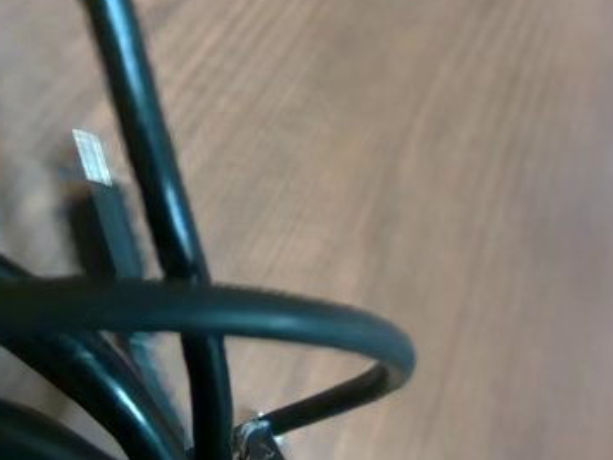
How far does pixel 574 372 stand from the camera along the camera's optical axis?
241mm

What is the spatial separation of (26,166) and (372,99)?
120mm

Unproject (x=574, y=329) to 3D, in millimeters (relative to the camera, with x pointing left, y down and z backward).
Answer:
(-110, 42, -247)

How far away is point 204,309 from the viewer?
0.210 feet

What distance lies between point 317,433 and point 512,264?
116 mm

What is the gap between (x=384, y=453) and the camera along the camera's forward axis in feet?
0.55

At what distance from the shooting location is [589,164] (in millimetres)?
289

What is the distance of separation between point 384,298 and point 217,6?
102 millimetres

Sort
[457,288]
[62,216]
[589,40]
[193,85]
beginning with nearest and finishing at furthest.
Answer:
[62,216], [193,85], [457,288], [589,40]

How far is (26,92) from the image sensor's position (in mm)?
123

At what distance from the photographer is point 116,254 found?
125 mm

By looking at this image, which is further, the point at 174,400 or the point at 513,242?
the point at 513,242

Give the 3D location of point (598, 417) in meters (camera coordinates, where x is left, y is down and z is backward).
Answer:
(-0.119, 0.077, -0.244)

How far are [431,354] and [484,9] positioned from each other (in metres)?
0.16

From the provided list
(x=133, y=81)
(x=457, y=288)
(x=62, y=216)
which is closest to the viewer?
(x=133, y=81)

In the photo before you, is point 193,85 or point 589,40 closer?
point 193,85

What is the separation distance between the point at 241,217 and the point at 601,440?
0.611ft

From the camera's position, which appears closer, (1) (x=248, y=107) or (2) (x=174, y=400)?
(2) (x=174, y=400)

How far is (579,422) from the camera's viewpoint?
23.5cm

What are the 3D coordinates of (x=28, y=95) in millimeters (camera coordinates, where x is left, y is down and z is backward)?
(64, -31, -123)

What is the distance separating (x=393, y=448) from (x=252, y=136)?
0.333ft

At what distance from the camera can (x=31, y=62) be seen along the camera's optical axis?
125mm

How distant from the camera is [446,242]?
0.21 metres
